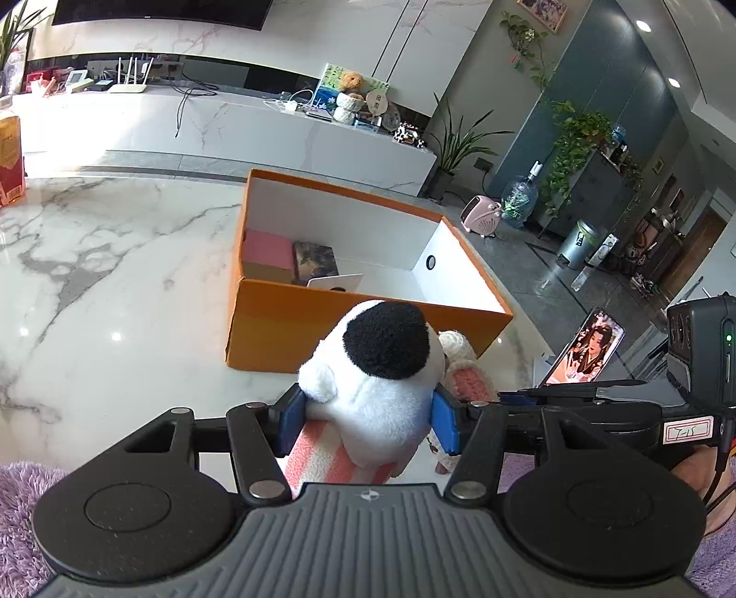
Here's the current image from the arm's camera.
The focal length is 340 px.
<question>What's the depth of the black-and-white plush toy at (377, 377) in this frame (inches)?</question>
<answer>Depth: 4.8 in.</answer>
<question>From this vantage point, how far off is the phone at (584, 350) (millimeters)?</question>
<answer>The camera is 417 mm from the phone at (584, 350).</answer>
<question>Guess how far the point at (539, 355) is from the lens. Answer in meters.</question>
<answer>0.558 m or so.</answer>
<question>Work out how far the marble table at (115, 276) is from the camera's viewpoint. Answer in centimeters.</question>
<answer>Looks like 32.3 cm.</answer>
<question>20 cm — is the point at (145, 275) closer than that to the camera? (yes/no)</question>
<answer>No</answer>
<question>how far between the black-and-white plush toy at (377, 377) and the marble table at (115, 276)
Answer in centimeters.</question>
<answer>The distance is about 36.9 cm.</answer>
